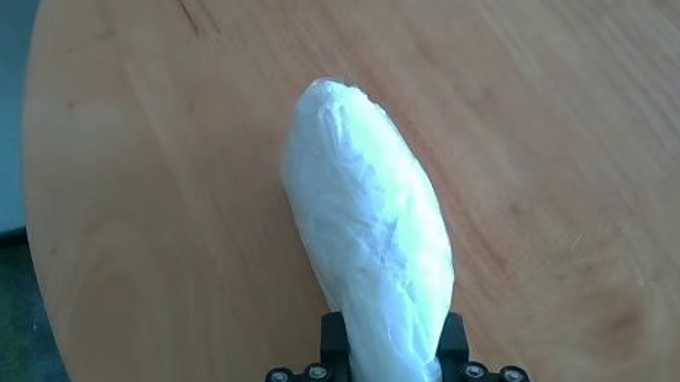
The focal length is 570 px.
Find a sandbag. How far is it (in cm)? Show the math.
Location: (371, 244)
Edges: (316, 274), (448, 237)
Apparent size = √((448 − 316)² + (274 − 237)²) = 137 px
Physical size ≈ 4.1 cm
Depth = focal length × physical size / apparent size = 570 × 4.1 / 137 = 17.1 cm
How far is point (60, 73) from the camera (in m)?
0.244
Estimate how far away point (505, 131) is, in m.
0.235
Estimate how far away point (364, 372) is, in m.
0.149
